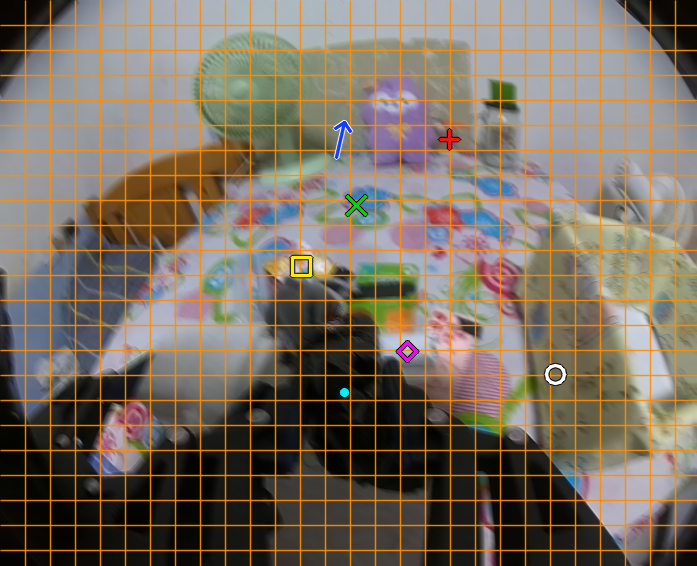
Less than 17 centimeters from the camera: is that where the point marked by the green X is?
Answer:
no
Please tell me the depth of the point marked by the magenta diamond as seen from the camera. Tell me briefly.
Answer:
Roughly 16 centimeters.
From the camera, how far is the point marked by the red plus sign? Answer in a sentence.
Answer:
It's about 47 centimeters away.
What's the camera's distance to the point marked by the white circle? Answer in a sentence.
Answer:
The camera is 12 centimeters from the point marked by the white circle.
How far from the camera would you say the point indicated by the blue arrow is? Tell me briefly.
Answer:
About 55 centimeters.
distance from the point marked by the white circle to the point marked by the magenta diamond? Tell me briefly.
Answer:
About 10 centimeters, straight-line.
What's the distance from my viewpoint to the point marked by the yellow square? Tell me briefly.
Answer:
About 25 centimeters from the camera.
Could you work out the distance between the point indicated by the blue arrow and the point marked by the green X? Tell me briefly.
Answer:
approx 34 centimeters
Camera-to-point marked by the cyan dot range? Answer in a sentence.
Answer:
The depth is 11 centimeters.
